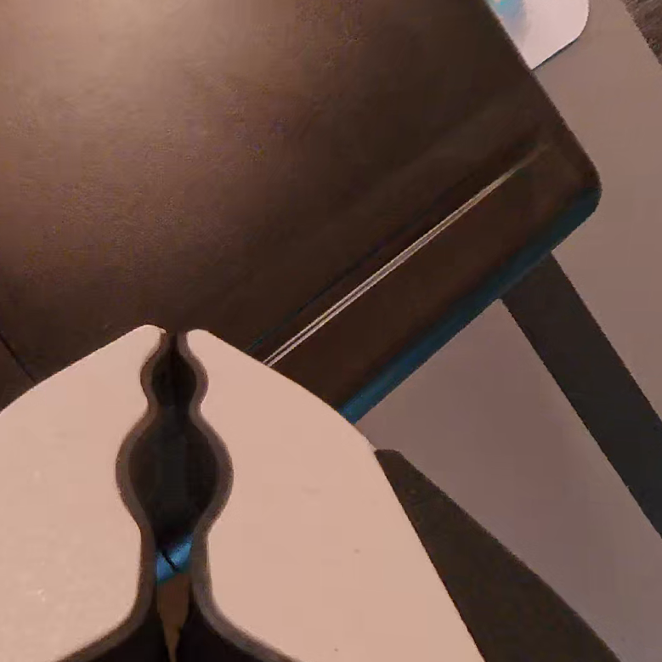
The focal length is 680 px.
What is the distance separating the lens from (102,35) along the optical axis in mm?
145

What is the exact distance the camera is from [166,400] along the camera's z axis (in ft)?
0.401

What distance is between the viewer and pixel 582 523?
0.456 metres

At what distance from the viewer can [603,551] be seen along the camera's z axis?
0.460m

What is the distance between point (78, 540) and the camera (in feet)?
0.242

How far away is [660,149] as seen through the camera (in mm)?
519

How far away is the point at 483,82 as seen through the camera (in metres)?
0.187

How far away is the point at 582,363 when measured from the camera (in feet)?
1.546
